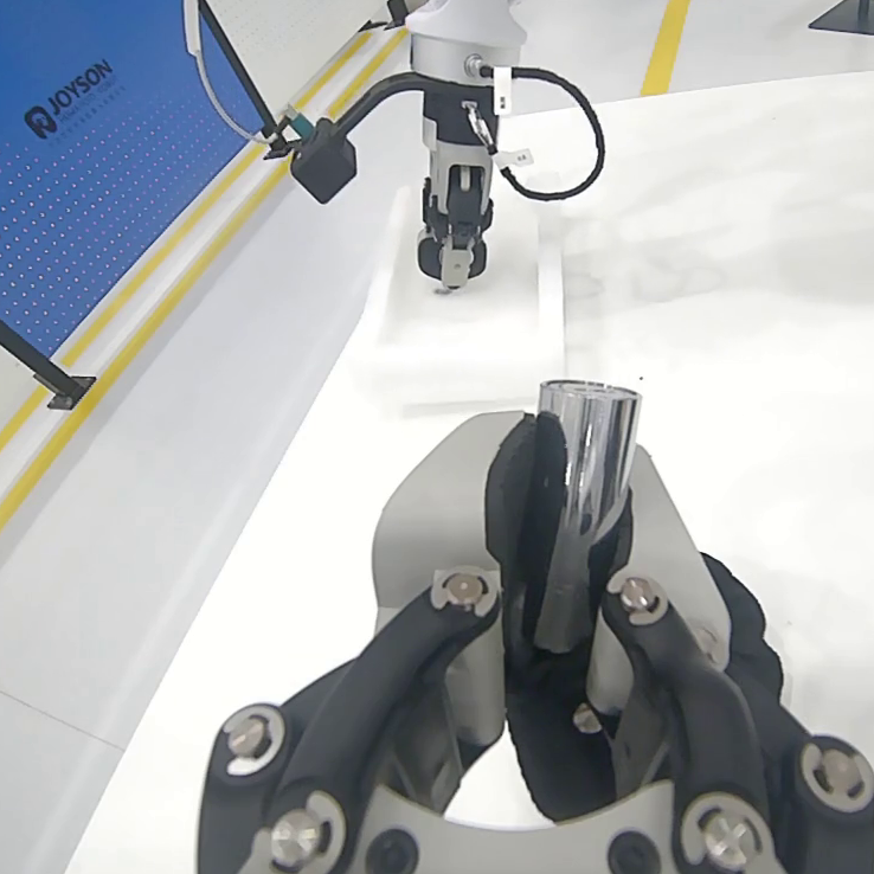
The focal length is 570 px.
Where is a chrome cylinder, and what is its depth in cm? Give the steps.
Location: (586, 425)
Edge pixels: (562, 651), (591, 383)
Size in pixels = sqrt((591 - 562)**2 + (651 - 383)**2) = 270 px
Real size ~ 5.2 cm
Distance from the camera = focal length * real size / size in pixels = 570 * 5.2 / 270 = 11.0 cm
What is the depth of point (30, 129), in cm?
167.0
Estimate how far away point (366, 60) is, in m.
3.10
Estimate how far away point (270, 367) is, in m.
1.65
